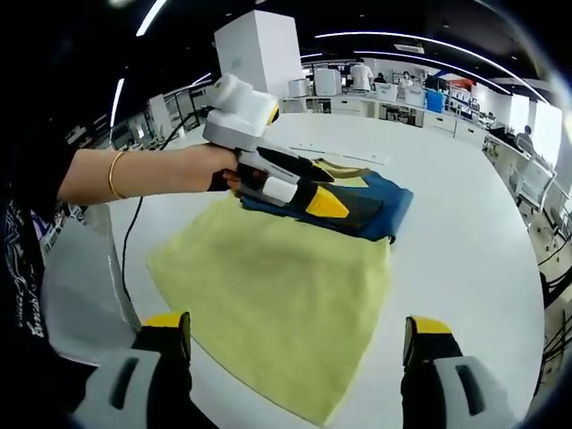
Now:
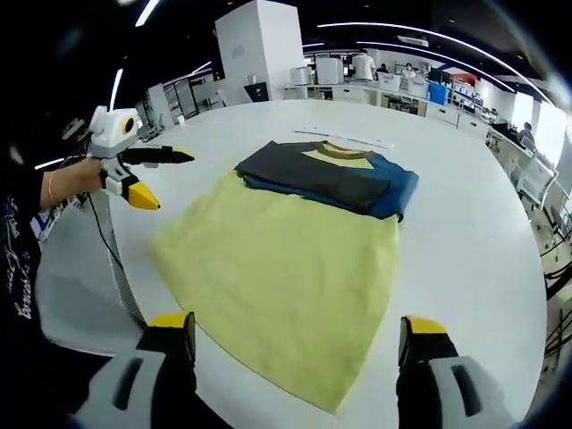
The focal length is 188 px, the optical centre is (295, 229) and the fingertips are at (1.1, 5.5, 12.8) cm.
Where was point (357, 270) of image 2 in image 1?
[348, 292]
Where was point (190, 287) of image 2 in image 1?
[187, 302]
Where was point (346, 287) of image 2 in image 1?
[337, 308]
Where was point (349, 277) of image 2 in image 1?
[340, 299]
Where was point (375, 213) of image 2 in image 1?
[368, 235]
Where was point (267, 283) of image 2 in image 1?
[261, 303]
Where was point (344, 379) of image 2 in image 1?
[332, 395]
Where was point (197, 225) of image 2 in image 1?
[195, 244]
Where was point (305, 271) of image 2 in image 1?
[297, 293]
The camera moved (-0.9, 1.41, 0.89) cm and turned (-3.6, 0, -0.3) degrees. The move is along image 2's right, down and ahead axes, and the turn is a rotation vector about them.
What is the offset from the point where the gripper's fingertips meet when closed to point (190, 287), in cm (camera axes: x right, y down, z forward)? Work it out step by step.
Same point in image 1: (187, 302)
Lens distortion: too large to triangulate
Depth ≈ 20.0 cm
Right of the camera ≈ -13.0 cm
Down from the camera ≈ 7.2 cm
Offset = (right, down, depth) - fingertips = (-13.0, 7.2, 20.0) - (1.1, 5.5, 12.8) = (-14.1, 1.7, 7.2) cm
Would the fingertips close on that exact spot? no
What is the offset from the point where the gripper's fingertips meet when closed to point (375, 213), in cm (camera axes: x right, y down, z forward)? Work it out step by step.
Same point in image 1: (368, 235)
Lens distortion: too large to triangulate
Depth ≈ 24.1 cm
Right of the camera ≈ 11.0 cm
Down from the camera ≈ -2.2 cm
Offset = (right, down, depth) - fingertips = (11.0, -2.2, 24.1) - (1.1, 5.5, 12.8) = (9.9, -7.7, 11.3) cm
Would the fingertips close on that exact spot? no
